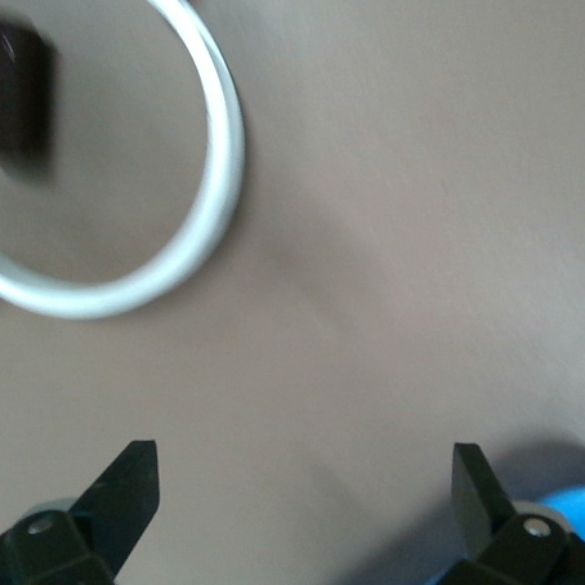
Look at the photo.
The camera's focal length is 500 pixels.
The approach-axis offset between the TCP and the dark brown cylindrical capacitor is 0.067m.
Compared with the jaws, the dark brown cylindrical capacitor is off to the left.
